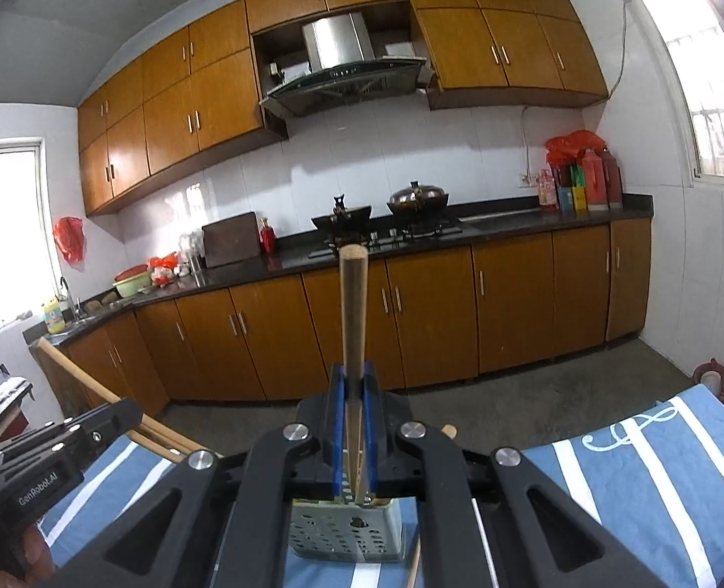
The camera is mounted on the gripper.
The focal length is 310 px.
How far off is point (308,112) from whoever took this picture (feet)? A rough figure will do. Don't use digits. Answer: Five feet
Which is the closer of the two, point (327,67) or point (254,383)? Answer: Point (327,67)
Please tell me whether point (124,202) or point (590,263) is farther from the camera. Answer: Point (124,202)
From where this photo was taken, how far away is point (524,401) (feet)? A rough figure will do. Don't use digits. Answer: Four feet
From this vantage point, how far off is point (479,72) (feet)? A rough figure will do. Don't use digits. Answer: Four feet
